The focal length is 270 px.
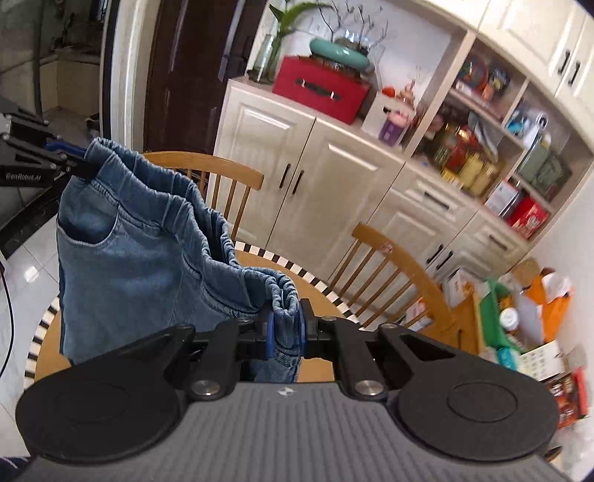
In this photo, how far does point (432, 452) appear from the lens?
0.119ft

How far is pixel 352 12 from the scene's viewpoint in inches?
35.21

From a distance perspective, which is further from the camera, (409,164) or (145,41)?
(145,41)

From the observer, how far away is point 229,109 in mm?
1122

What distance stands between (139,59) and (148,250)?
6.902 ft

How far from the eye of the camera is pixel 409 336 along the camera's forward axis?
8.0 centimetres

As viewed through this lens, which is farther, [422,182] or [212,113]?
[212,113]

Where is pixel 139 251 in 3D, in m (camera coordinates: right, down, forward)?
(-0.105, 0.006, 0.176)

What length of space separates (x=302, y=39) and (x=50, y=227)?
72.95 inches

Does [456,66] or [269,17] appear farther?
[269,17]

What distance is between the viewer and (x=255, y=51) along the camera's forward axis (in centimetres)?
110.4

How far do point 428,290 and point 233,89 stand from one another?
108.5cm

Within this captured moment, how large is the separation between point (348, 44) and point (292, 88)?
1.066ft

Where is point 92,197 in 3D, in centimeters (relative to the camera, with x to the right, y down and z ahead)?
(-14.4, -3.3, 16.5)

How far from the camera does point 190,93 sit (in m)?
1.643

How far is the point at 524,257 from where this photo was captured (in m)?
1.012

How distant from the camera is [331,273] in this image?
4.970 feet
